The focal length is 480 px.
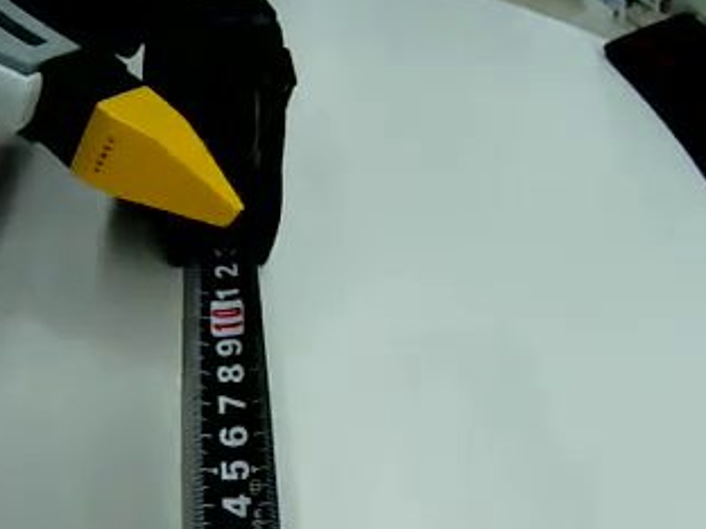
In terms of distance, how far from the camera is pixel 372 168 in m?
0.220

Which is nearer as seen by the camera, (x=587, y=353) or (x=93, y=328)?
(x=93, y=328)

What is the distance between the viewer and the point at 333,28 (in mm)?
316

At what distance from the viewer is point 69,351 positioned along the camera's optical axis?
139 mm

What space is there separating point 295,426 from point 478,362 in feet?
0.232

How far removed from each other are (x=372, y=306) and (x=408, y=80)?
0.172m

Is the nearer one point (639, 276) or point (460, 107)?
point (639, 276)

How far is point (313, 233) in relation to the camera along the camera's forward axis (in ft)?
0.619

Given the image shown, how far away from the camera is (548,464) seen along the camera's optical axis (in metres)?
0.150

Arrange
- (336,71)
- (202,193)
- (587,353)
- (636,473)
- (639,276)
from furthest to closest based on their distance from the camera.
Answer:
(336,71)
(639,276)
(587,353)
(636,473)
(202,193)

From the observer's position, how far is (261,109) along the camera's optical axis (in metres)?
0.149

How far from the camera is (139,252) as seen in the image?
0.559 ft

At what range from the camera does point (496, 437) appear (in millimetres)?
151

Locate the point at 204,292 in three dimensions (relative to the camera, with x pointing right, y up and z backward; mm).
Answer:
(-47, -8, -148)

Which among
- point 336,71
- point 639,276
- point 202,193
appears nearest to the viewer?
point 202,193

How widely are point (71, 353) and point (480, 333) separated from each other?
5.79 inches

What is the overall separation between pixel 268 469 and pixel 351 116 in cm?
18.8

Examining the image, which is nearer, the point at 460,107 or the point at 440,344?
the point at 440,344

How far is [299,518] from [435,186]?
15.6cm

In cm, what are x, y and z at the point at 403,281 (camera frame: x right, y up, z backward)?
(1.9, -0.6, -18.3)

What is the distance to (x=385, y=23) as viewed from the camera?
33.8cm

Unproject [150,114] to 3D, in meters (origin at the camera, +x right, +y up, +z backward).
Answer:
(-0.056, 0.048, -0.130)

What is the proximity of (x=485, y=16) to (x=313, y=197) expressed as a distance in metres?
0.331
